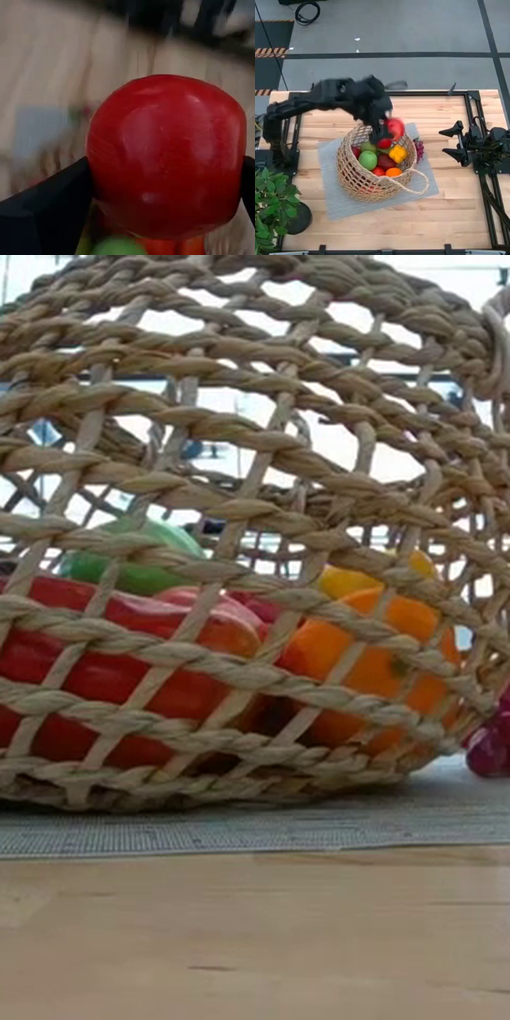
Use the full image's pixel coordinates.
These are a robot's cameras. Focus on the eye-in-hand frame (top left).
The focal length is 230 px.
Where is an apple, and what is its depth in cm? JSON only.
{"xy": [100, 176], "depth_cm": 9.2}
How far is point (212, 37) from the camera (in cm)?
61.8
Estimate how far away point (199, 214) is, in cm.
8.7
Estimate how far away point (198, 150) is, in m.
0.083
